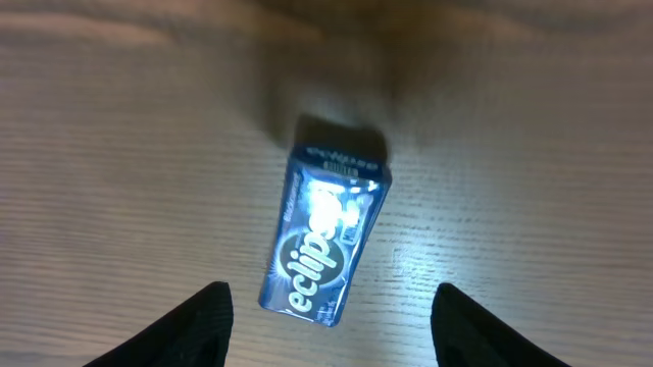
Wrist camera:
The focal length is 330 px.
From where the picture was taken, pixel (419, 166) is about 5.5 inches away.
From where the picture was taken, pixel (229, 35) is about 5.0 inches away.
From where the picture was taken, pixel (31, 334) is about 8.5 inches away.
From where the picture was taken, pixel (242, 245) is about 6.5 inches away.
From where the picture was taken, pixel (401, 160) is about 5.5 inches away.
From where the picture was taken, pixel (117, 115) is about 5.7 inches away.
